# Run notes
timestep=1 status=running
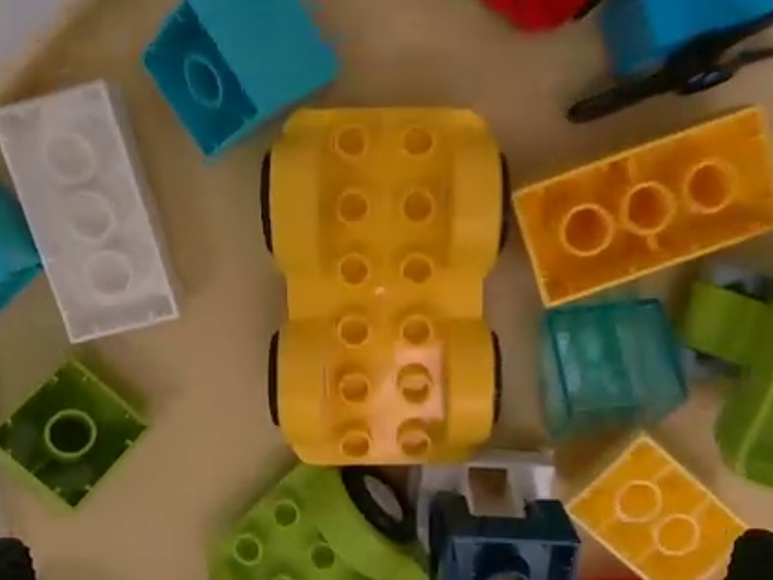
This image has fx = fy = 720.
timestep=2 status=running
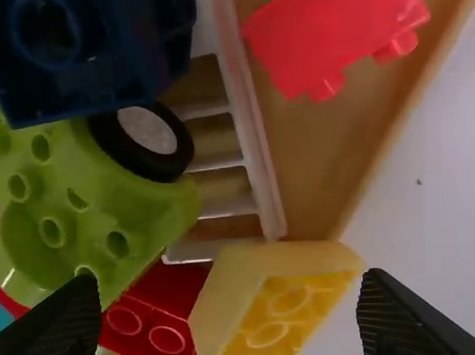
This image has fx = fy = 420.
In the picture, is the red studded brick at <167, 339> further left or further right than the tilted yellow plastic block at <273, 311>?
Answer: left
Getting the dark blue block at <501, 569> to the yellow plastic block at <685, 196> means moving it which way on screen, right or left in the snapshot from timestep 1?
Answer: right
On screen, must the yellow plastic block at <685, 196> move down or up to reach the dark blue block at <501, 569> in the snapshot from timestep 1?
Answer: down
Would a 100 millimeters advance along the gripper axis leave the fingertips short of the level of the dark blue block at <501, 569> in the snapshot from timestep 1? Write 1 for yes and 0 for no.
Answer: 0
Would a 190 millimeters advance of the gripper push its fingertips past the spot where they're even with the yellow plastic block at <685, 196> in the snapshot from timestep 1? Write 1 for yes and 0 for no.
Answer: 1
